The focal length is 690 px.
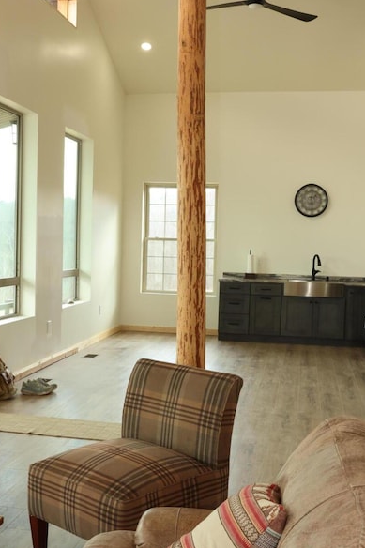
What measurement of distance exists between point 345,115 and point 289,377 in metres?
4.26

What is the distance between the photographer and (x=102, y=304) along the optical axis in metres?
8.96

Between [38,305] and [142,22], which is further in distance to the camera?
[142,22]

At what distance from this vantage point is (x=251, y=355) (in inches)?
316

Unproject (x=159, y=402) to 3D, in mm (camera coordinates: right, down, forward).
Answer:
(-97, 527, 2833)

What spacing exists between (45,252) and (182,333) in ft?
10.5

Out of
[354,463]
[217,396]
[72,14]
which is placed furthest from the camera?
[72,14]

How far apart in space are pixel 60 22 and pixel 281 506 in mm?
6464

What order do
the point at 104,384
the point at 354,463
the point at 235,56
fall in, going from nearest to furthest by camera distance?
the point at 354,463
the point at 104,384
the point at 235,56

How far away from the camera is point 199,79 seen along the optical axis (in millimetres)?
3864

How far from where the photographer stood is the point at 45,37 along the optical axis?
6532 millimetres

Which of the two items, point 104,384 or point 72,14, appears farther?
point 72,14

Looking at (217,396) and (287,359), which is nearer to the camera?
(217,396)

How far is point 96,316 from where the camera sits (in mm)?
8660

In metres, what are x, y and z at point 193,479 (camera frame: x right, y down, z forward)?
(0.04, 0.77, 2.57)

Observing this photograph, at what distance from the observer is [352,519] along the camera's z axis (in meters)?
1.11

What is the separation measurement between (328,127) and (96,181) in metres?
3.27

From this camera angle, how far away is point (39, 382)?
18.6 ft

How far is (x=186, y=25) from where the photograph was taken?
3.89m

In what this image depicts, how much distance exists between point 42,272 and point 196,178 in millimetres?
3245

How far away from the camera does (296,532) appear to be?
1.23m

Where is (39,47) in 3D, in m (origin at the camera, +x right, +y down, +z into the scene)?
(-1.32, -2.09, 6.40)

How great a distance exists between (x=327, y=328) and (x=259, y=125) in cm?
294
